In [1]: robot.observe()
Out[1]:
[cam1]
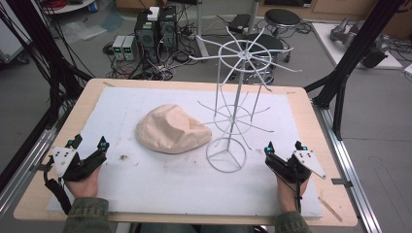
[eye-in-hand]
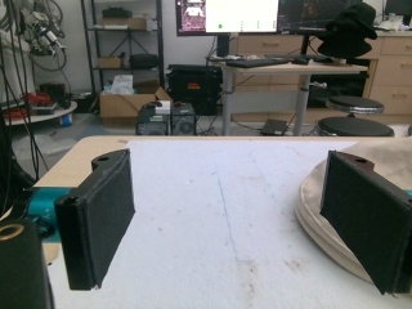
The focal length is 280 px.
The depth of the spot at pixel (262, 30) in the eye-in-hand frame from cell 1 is 1.67 m.
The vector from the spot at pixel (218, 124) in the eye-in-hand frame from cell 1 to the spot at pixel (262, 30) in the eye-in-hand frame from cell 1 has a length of 1.04 m.
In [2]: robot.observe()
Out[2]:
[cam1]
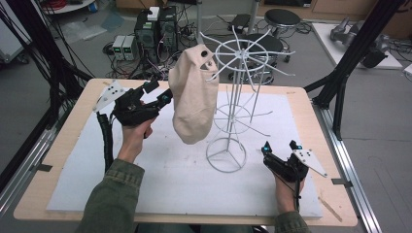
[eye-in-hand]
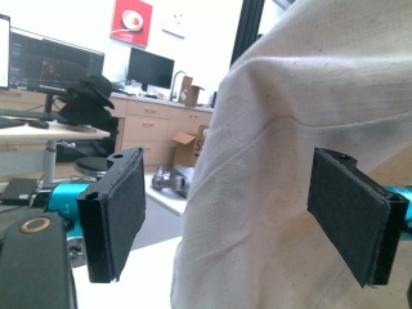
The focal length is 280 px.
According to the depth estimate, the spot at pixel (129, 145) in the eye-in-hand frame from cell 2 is 2.88 m from the camera.
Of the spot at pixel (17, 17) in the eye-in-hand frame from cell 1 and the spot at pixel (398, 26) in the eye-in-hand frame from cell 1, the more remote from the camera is the spot at pixel (398, 26) in the eye-in-hand frame from cell 1.
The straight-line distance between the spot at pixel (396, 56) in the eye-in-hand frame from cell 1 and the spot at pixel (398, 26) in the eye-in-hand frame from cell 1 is 0.43 m.
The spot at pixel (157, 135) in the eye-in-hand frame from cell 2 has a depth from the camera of 3.15 m.
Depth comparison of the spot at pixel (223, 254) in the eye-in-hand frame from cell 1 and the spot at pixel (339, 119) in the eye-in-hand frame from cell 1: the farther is the spot at pixel (339, 119) in the eye-in-hand frame from cell 1.
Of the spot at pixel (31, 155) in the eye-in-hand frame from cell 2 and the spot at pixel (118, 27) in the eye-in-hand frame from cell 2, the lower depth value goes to the spot at pixel (31, 155) in the eye-in-hand frame from cell 2.
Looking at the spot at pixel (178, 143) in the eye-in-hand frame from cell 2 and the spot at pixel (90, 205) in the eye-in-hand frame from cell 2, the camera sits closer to the spot at pixel (90, 205) in the eye-in-hand frame from cell 2.
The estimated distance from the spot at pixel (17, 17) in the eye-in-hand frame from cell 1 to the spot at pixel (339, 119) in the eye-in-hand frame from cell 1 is 2.58 m.
